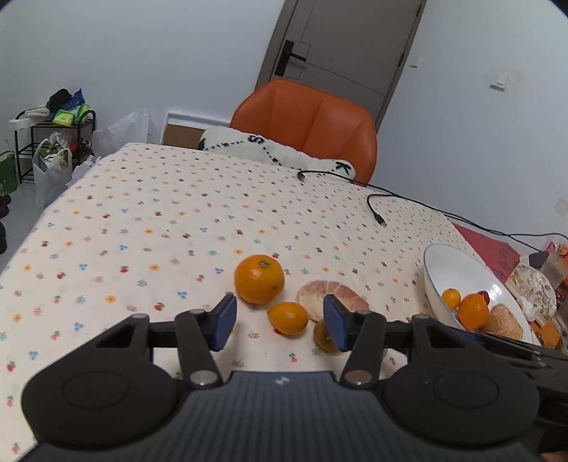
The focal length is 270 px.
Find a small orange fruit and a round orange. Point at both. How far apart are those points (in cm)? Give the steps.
Small orange fruit: pixel (288, 316), depth ≈ 18.1 cm
Round orange: pixel (259, 276), depth ≈ 18.8 cm
Gap across the image ≈ 3.5 cm
Depth gap = 18.8 - 18.1 = 0.7 cm
Straight-line distance = √(gap across the image² + depth gap²) = √(3.5² + 0.7²) = 3.6 cm
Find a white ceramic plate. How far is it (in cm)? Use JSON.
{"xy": [448, 268], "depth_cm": 31.4}
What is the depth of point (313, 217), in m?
0.35
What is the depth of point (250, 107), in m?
0.76
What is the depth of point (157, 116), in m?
1.39
